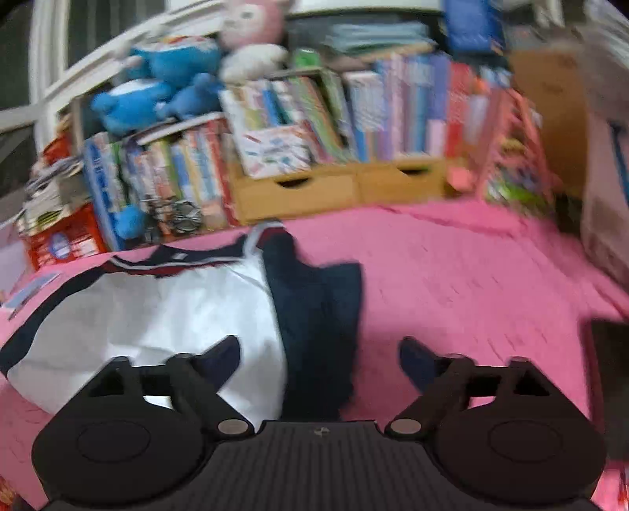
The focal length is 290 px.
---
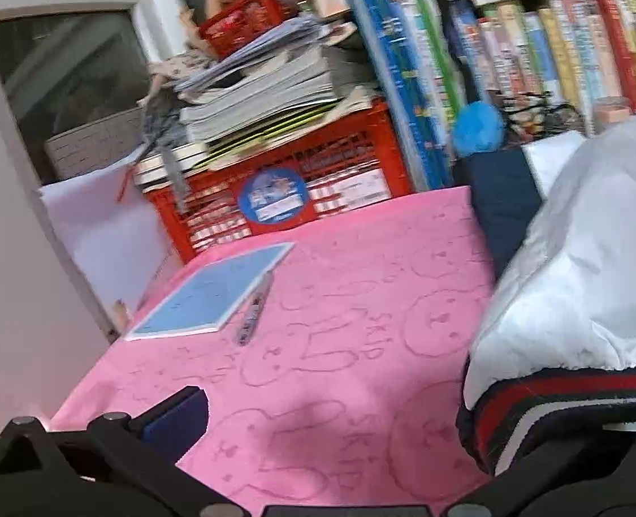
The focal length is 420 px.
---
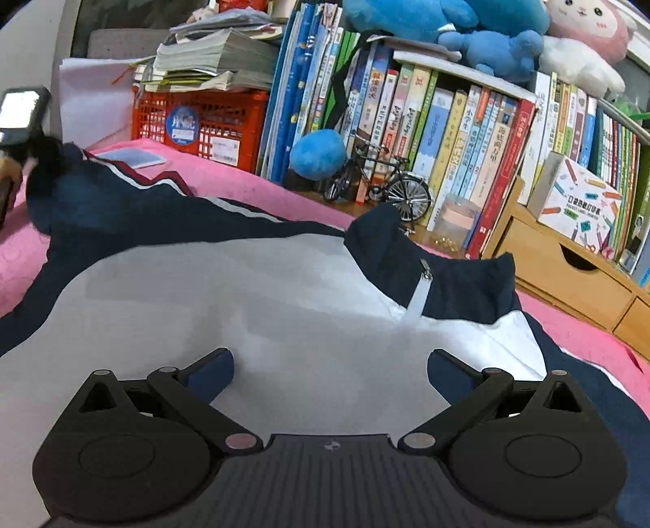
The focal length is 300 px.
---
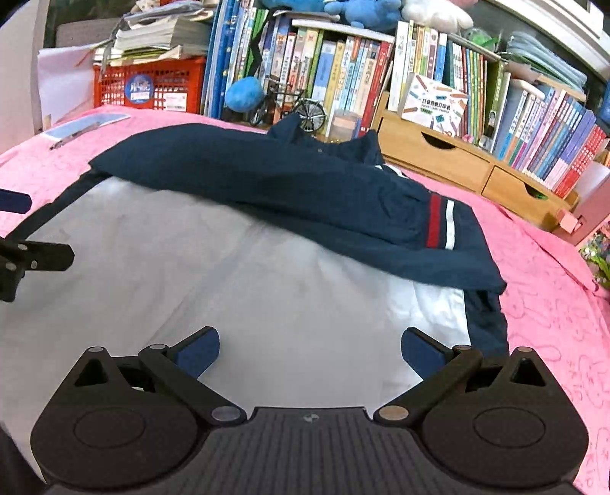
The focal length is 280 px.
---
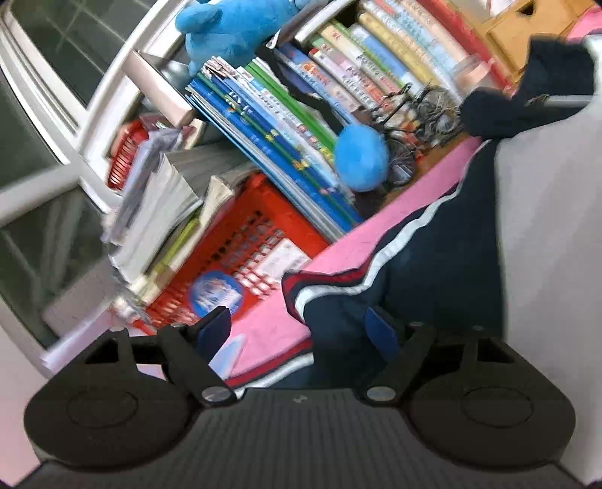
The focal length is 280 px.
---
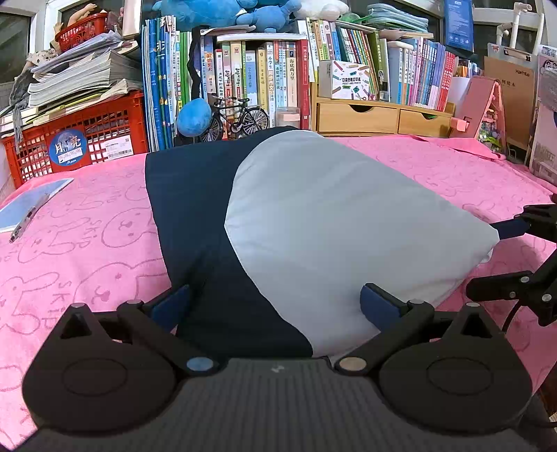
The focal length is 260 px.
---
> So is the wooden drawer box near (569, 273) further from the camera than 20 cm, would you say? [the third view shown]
yes
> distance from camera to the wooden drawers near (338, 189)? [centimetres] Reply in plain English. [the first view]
Looks like 54.7 cm.
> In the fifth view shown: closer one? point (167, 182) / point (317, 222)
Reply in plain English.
Point (167, 182) sits closer.
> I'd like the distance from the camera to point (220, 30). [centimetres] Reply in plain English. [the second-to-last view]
Around 28.8 cm.
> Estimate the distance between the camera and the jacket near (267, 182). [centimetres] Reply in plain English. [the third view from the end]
Around 27.0 cm.
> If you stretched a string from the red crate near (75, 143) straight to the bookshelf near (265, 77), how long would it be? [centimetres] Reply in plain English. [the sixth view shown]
They're about 43.4 cm apart.
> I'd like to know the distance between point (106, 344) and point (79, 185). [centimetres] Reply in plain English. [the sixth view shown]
I get 42.5 cm.
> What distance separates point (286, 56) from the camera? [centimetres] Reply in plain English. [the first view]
I'd say 51.1 cm.
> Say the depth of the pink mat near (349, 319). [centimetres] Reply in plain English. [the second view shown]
About 32.5 cm.
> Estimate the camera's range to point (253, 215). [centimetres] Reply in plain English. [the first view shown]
About 57.0 cm.
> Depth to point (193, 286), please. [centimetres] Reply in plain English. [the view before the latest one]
About 40.7 cm.
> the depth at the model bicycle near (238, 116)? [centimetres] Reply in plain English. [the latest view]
It's roughly 52.6 cm from the lens.
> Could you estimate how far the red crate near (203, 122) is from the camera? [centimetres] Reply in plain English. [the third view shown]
About 43.6 cm from the camera.
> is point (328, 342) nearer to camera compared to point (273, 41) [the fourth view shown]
yes
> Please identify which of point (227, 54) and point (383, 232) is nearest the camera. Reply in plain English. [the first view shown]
Looks like point (383, 232).
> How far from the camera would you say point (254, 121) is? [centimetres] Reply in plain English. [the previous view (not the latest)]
32.6 cm, roughly.
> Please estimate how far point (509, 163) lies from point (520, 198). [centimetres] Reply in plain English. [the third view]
Just about 6.1 cm.
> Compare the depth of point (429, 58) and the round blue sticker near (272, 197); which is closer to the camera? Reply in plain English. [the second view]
Point (429, 58), I think.
